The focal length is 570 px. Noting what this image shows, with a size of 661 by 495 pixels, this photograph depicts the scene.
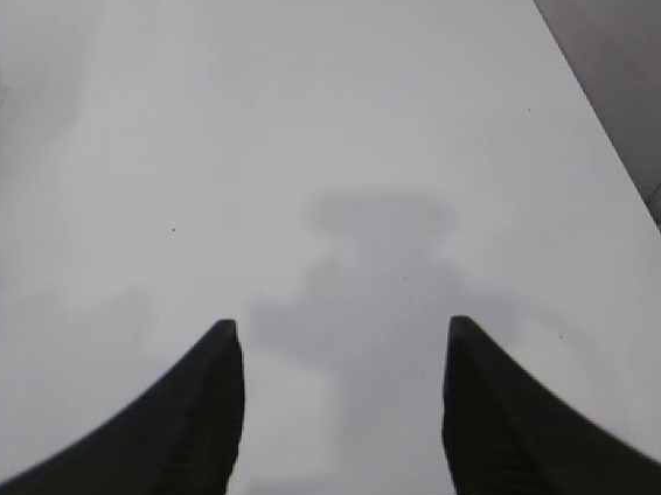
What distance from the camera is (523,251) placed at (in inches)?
15.87

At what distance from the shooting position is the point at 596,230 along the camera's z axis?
1.353 ft

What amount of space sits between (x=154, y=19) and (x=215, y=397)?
0.52 metres

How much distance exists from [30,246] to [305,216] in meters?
0.19

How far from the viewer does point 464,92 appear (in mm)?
488

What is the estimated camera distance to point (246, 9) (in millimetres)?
546

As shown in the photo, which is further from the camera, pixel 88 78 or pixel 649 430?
pixel 88 78

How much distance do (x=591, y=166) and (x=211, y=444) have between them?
425mm

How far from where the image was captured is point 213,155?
45.1cm

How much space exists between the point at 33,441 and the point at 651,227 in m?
0.43

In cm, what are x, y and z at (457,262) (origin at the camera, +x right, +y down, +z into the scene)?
(8.9, 1.0, 39.9)

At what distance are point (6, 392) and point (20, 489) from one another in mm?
335

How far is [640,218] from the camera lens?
0.42 m

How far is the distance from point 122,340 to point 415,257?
0.20 meters

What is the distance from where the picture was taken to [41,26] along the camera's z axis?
1.740ft

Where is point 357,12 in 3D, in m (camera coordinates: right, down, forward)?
(0.026, -0.225, 0.544)

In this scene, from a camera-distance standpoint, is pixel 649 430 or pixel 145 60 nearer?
pixel 649 430

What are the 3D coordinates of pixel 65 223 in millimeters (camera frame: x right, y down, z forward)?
(-189, -17, 418)

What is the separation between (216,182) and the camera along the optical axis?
437mm

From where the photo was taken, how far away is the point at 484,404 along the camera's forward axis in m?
0.09

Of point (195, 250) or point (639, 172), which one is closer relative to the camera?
point (195, 250)
